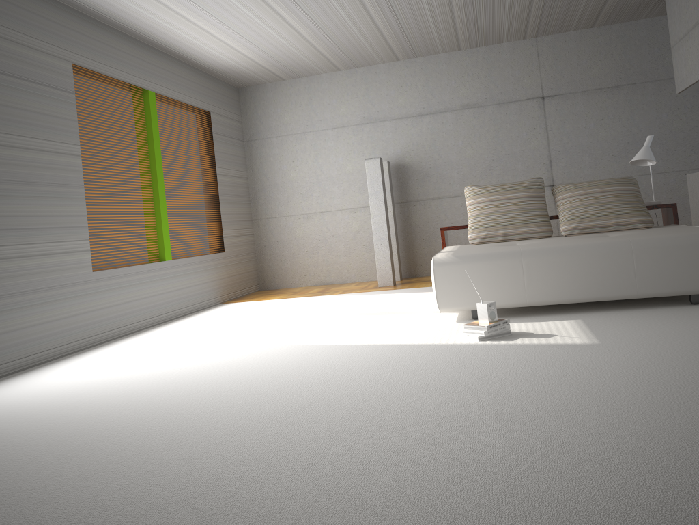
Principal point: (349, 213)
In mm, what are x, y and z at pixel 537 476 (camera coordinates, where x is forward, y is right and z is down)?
(1854, 578, 804)

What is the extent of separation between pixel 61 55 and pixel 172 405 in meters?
3.73

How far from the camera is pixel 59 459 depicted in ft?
8.14

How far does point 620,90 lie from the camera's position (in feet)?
26.5

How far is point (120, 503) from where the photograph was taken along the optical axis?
198 cm

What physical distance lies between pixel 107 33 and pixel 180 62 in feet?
4.89

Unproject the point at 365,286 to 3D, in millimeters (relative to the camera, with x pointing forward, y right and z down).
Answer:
(8236, 219, 980)

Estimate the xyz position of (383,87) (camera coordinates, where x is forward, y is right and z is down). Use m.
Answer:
(8.82, 0.49, -1.84)

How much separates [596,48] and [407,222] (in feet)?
11.4

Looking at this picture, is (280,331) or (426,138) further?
(426,138)

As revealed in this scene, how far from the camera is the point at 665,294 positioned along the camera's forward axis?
14.2 ft

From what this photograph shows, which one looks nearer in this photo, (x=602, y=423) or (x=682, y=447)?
(x=682, y=447)

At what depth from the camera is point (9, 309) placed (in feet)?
14.9

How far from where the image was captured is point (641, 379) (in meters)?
2.71

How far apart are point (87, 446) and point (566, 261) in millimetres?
3369

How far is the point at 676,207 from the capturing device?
5.74m

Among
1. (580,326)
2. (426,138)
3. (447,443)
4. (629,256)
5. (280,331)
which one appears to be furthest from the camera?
(426,138)

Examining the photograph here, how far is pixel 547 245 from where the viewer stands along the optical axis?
4.68 metres

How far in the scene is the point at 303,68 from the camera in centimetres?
859

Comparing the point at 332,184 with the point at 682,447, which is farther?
the point at 332,184

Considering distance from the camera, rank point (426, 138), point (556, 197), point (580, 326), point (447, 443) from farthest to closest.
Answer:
point (426, 138)
point (556, 197)
point (580, 326)
point (447, 443)

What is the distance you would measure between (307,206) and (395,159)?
150cm

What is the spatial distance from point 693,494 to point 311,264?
7.60 m
